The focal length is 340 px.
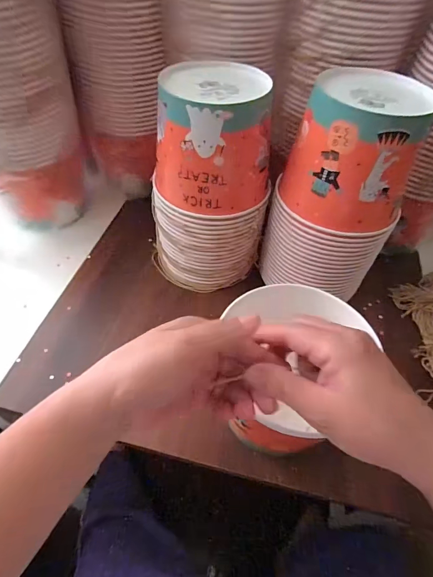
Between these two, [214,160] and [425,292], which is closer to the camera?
[214,160]

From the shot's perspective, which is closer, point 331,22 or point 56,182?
point 331,22

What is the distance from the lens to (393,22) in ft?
1.286

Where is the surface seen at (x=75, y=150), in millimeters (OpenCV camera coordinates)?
(-224, -219, 544)

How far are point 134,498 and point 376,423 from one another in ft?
1.937

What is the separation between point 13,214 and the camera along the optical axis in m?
0.530

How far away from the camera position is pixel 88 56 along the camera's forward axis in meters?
0.468

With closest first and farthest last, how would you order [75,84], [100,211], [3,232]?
1. [75,84]
2. [3,232]
3. [100,211]

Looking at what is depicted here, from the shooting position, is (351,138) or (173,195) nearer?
(351,138)

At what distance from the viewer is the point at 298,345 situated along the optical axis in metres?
0.229

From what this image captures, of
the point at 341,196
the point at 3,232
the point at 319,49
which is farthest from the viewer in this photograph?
the point at 3,232

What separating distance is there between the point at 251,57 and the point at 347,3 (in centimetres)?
12.4

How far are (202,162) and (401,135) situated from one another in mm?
206

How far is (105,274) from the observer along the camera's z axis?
54.3 centimetres

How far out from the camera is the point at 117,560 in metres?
0.580

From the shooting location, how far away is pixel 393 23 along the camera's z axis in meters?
0.392

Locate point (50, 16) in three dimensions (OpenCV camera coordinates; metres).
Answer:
(-0.208, -0.342, 0.431)

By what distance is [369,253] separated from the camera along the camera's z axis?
0.468m

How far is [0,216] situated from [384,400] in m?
0.570

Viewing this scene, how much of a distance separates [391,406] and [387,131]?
268 mm

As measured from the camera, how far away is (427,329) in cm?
51.3

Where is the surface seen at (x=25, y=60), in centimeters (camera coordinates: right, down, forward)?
(-24.5, -29.3, 43.9)

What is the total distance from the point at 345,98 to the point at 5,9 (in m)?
0.407
